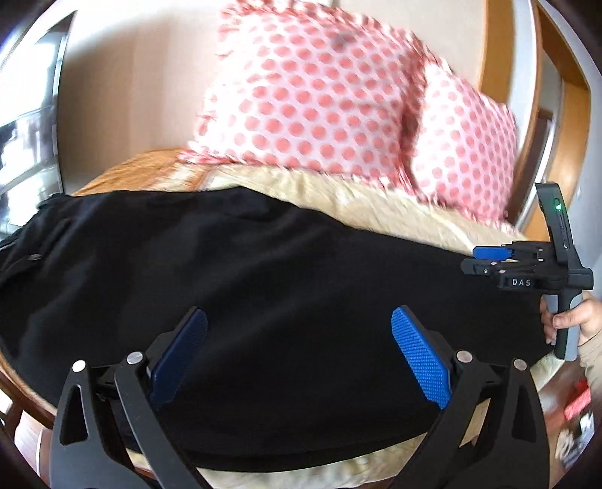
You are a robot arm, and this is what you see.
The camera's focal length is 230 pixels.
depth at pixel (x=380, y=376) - 12.7 cm.
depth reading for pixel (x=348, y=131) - 42.3 cm.
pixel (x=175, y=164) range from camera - 38.9 cm.
